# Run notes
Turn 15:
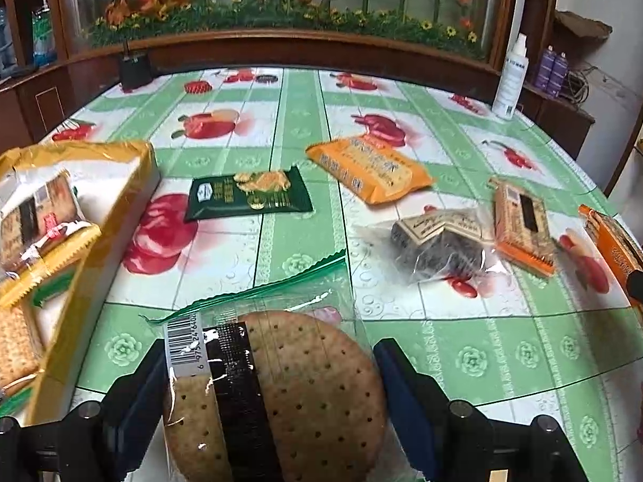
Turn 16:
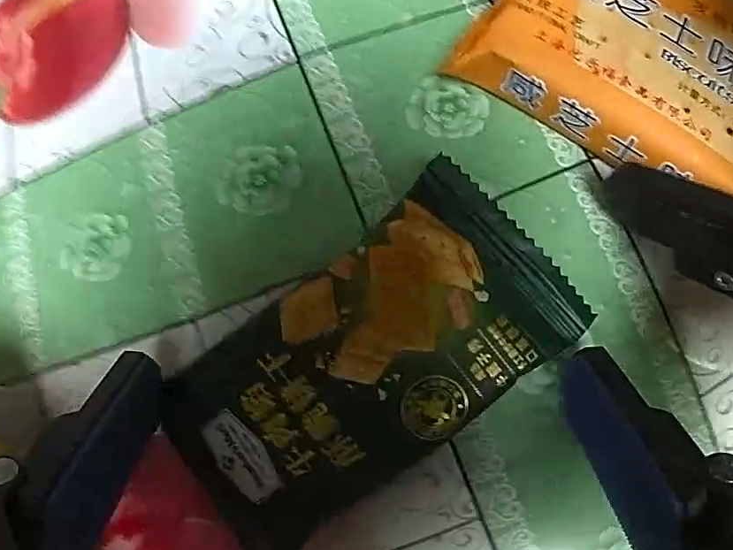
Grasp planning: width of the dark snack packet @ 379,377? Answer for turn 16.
The dark snack packet @ 379,377 is approximately 4.4 cm in width.
